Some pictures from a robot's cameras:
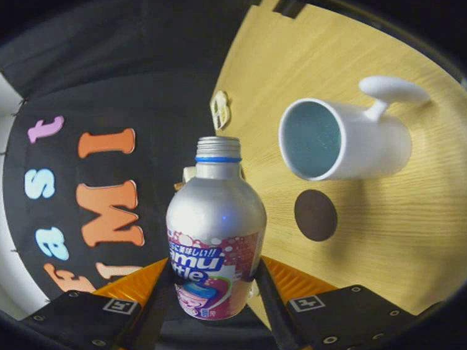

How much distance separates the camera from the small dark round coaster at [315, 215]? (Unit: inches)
Roughly 9.7 inches from the viewpoint.
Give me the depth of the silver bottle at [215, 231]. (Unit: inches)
Its depth is about 4.0 inches.
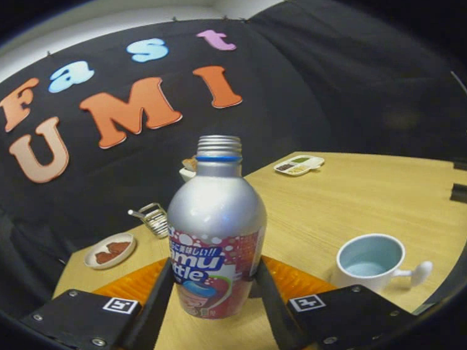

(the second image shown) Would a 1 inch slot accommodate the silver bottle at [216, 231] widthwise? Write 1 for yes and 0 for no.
0
